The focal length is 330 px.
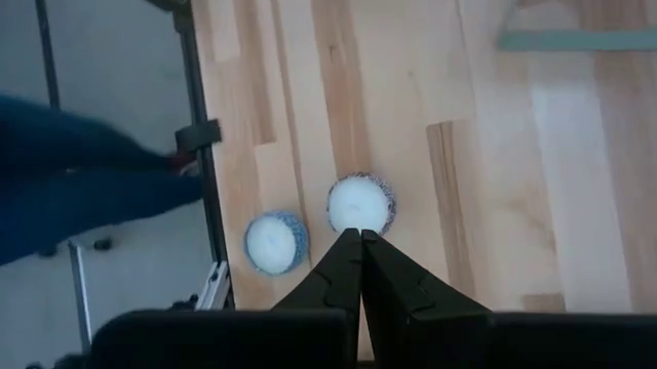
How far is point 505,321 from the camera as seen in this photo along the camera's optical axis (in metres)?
0.034

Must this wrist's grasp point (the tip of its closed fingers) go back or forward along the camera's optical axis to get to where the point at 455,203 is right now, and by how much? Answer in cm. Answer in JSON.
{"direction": "forward", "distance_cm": 18.6}

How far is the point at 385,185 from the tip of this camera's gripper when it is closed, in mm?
191

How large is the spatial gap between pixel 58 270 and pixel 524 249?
70.84 inches

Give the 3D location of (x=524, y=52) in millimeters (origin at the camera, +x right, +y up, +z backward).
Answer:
(162, 111, -273)

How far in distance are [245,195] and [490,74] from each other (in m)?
0.265

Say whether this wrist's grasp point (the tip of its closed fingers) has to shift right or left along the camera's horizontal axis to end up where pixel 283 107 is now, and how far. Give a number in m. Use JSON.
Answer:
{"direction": "left", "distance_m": 0.058}

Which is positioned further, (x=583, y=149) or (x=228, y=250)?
(x=228, y=250)

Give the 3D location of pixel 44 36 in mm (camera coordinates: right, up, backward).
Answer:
(-1247, 658, -1443)

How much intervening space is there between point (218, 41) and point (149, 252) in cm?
119.8

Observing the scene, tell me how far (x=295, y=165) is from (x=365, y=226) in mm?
105

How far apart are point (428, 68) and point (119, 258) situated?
4.916 ft

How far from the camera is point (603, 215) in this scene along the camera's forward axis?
25.9cm

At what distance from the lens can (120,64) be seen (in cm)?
130.6

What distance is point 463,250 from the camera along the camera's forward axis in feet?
0.962

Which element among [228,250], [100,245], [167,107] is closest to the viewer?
[228,250]

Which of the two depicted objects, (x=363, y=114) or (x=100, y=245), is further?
(x=100, y=245)

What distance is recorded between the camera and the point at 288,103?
344 millimetres

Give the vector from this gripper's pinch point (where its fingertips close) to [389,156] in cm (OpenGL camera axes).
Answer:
(4.6, 4.7, -20.3)

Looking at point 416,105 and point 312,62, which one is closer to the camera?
point 416,105

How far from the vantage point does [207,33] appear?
1.225 feet

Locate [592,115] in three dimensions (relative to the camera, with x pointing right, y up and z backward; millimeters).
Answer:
(208, 56, -259)

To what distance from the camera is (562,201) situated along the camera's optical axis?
268 mm

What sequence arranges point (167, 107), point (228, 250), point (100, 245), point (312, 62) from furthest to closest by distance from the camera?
point (100, 245), point (167, 107), point (228, 250), point (312, 62)

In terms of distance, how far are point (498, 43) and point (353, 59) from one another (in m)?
0.127

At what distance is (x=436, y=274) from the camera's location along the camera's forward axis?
0.301m

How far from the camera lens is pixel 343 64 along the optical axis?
12.77 inches
